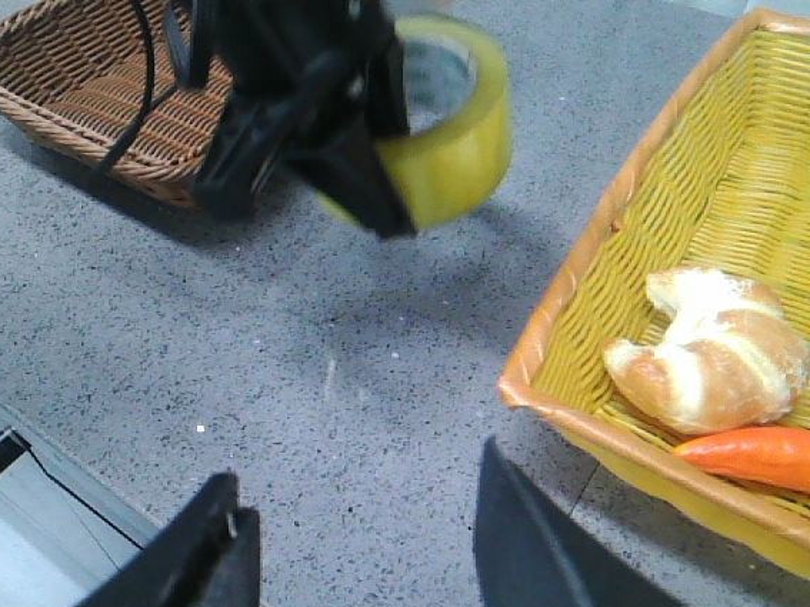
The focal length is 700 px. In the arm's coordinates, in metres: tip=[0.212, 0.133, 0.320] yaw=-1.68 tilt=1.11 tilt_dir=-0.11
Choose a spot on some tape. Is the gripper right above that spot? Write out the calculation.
Tape: at (460, 120)
Going straight down, the gripper lands: below the picture
Error right in the picture ≈ 0.047 m
Error up in the picture ≈ 0.230 m
Picture right, in the arm's axes = (cos(yaw), sin(yaw)) = (cos(-1.68), sin(-1.68)) = (-0.109, -0.994)
Picture up, in the arm's axes = (-sin(yaw), cos(yaw)) = (0.994, -0.109)
Move = error right × picture right + error up × picture up = 0.047 × (-0.109, -0.994) + 0.230 × (0.994, -0.109) = (0.223, -0.072) m
Target = tip + move = (0.212, 0.133) + (0.223, -0.072) = (0.435, 0.061) m
Length of the move = √(0.223² + (-0.072)²) = 0.234 m
Lined up (within 0.02 m)? 0.234 ≥ 0.02, so no
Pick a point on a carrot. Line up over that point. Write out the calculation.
Carrot: at (753, 457)
Going straight down, the gripper lands: below the picture
Error right in the picture ≈ 0.165 m
Error up in the picture ≈ 0.110 m
Picture right, in the arm's axes = (cos(yaw), sin(yaw)) = (cos(-1.68), sin(-1.68)) = (-0.109, -0.994)
Picture up, in the arm's axes = (-sin(yaw), cos(yaw)) = (0.994, -0.109)
Move = error right × picture right + error up × picture up = 0.165 × (-0.109, -0.994) + 0.110 × (0.994, -0.109) = (0.091, -0.176) m
Target = tip + move = (0.212, 0.133) + (0.091, -0.176) = (0.303, -0.043) m
Length of the move = √(0.091² + (-0.176)²) = 0.198 m
Lined up to begin with (within 0.02 m)? 0.198 ≥ 0.02, so no
